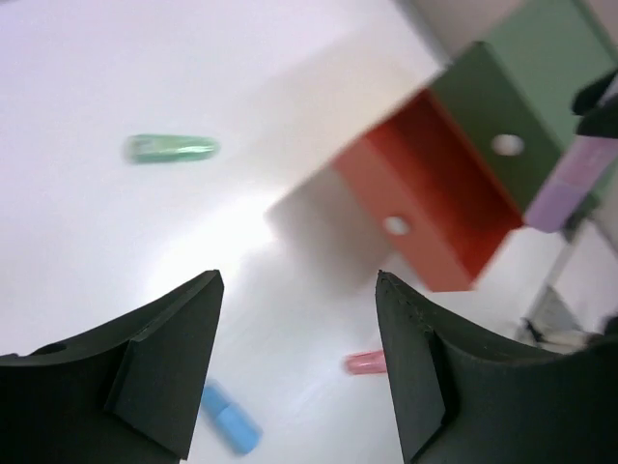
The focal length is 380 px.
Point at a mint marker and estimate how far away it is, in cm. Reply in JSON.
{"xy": [173, 147], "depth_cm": 39.8}
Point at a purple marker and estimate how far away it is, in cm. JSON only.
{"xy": [571, 184], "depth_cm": 23.2}
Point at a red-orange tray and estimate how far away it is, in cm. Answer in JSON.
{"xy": [425, 193], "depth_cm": 44.5}
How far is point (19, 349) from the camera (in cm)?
31.2
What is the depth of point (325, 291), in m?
0.446
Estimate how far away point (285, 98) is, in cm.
48.6
